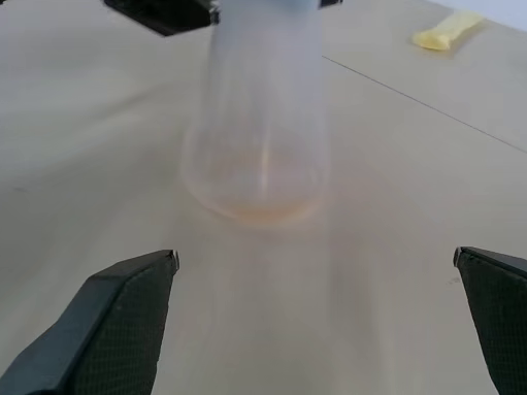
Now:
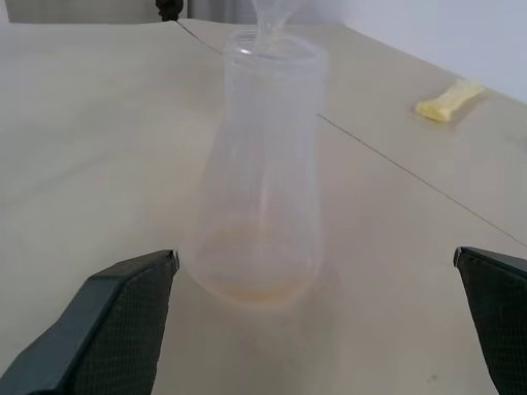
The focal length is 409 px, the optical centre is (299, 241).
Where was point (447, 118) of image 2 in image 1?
[446, 46]
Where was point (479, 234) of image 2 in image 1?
[489, 150]
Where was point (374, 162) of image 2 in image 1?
[375, 89]
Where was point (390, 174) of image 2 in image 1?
[392, 100]
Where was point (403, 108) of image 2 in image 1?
[400, 40]
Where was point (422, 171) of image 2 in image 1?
[425, 96]
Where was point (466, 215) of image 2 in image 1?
[474, 133]
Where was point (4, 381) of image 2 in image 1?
on the gripper
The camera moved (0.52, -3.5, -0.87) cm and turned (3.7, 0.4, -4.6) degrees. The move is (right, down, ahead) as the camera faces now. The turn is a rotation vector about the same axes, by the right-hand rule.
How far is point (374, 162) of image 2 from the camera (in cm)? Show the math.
Same point in image 1: (375, 89)
Lens distortion: small
Corrected for the turn = (375, 89) rotated by (-3.7, -0.4, 4.6) degrees = (381, 125)
Disparity in y = 125 − 162 = -37 px
Pixels from centre = 125 − 241 = -116 px
Depth = (focal length × move down − pixels from centre × move ahead) ÷ disparity = (409 × (-3.5) − (-116) × (-0.87)) ÷ (-37) = (-1431.5 − 100.92) ÷ (-37) = -1532.42 ÷ (-37) = 41.4 cm
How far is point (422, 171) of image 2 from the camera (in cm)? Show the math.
Same point in image 1: (425, 96)
Lens distortion: small
Corrected for the turn = (425, 96) rotated by (-3.7, -0.4, 4.6) degrees = (429, 135)
Disparity in y = 135 − 171 = -36 px
Pixels from centre = 135 − 241 = -106 px
Depth = (focal length × move down − pixels from centre × move ahead) ÷ disparity = (409 × (-3.5) − (-106) × (-0.87)) ÷ (-36) = (-1431.5 − 92.22) ÷ (-36) = -1523.72 ÷ (-36) = 42.3 cm
